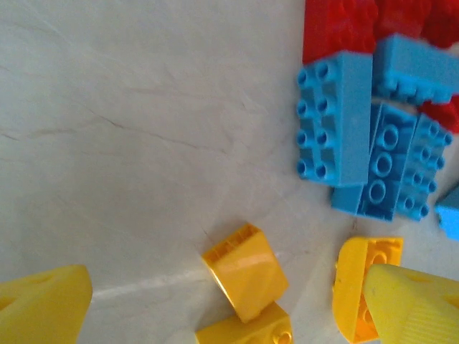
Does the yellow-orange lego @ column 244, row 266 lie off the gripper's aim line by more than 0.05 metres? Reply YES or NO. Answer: NO.
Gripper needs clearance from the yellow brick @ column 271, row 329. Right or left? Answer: left
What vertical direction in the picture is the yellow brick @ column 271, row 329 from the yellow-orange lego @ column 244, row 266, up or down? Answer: down
